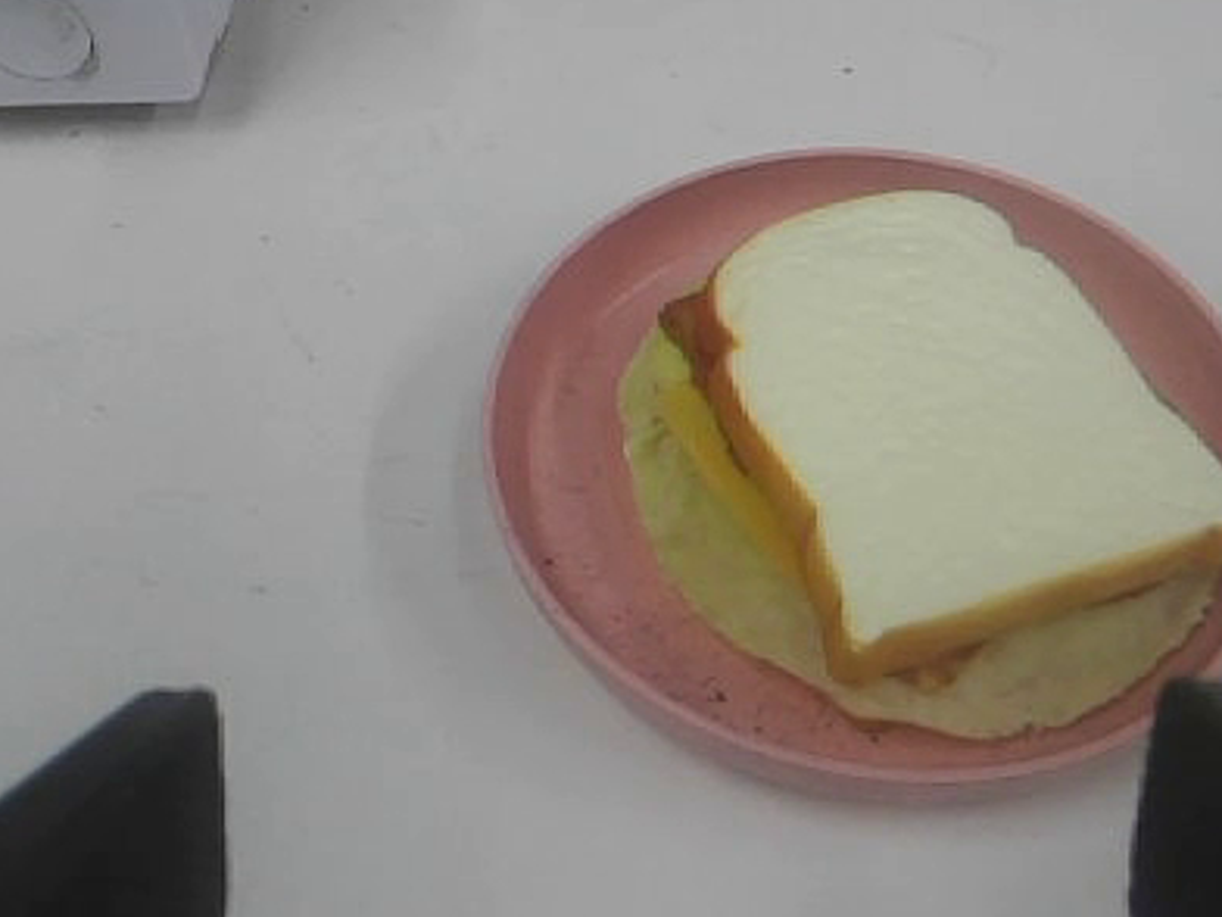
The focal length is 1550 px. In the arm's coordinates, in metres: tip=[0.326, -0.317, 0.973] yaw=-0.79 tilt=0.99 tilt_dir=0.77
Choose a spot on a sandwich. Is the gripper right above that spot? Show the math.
Sandwich: at (964, 422)
Going straight down, the gripper lands: below the image
Error right in the image ≈ 0.078 m
Error up in the image ≈ 0.174 m
Image right, in the arm's axes = (cos(yaw), sin(yaw)) = (cos(-0.79), sin(-0.79)) = (0.704, -0.710)
Image up, in the arm's axes = (-sin(yaw), cos(yaw)) = (0.710, 0.704)
Move = error right × image right + error up × image up = 0.078 × (0.704, -0.710) + 0.174 × (0.710, 0.704) = (0.178, 0.067) m
Target = tip + move = (0.326, -0.317) + (0.178, 0.067) = (0.504, -0.250) m
Distance to move = √(0.178² + 0.067²) = 0.190 m
Lined up (within 0.02 m)? 0.190 ≥ 0.02, so no
